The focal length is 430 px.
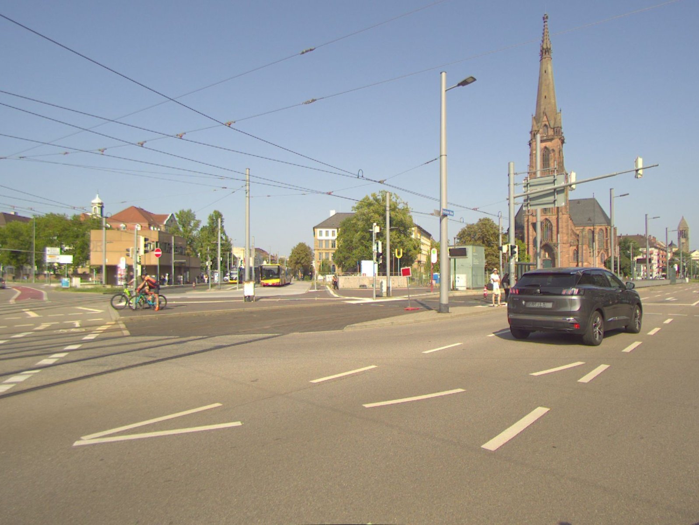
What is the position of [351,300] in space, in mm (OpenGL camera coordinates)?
(138, -2159, -25522)

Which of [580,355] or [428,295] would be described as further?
[428,295]

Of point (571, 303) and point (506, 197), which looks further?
point (506, 197)

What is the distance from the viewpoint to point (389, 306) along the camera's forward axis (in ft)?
68.7

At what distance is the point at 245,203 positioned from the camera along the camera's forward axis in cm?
2600

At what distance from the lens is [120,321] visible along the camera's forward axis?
14.8 meters

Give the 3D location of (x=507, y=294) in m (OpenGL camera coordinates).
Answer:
(3.31, -0.64, -8.99)

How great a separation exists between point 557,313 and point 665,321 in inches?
283

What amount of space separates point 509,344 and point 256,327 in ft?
24.2

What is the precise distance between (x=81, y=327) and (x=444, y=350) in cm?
1104

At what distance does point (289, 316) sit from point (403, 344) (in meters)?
7.72

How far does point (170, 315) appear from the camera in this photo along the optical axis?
1694 cm

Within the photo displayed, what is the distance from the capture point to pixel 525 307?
8806 millimetres

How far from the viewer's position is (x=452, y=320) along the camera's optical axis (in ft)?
47.1

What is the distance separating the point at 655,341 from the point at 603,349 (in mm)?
1958

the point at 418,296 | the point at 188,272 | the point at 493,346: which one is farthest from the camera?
the point at 188,272

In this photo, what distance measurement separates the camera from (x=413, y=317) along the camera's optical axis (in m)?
14.4

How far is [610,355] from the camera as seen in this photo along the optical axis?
7.86 m

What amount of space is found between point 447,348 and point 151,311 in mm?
14134

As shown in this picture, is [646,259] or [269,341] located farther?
[646,259]

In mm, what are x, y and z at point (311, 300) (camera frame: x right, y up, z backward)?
(-2154, -2046, -24215)

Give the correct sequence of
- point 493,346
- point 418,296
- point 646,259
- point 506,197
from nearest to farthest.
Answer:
point 493,346
point 506,197
point 418,296
point 646,259

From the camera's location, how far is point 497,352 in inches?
325
